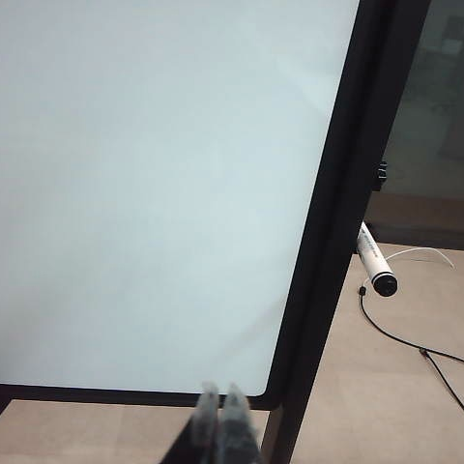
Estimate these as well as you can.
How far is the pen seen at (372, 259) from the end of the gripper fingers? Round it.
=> Around 9 in to the pen seen at (372, 259).
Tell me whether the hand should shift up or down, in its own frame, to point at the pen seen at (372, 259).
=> Move down.
